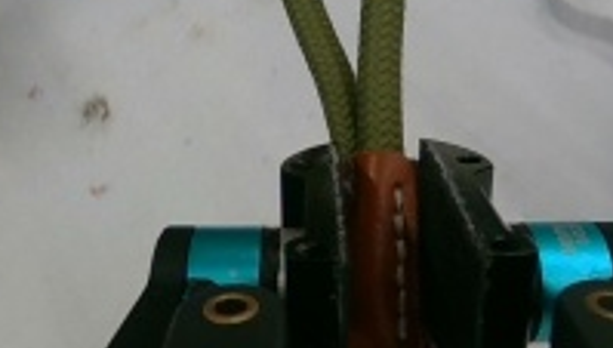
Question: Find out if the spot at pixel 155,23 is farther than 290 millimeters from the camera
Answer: Yes

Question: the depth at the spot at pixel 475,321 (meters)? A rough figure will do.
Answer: 0.08 meters

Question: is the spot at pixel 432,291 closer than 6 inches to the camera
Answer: Yes

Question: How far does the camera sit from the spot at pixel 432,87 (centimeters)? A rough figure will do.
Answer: 32 centimeters

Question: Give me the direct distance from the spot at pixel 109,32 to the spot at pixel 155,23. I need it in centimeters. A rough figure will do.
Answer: 3 centimeters

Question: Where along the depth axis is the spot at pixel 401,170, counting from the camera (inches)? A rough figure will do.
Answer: 4 inches

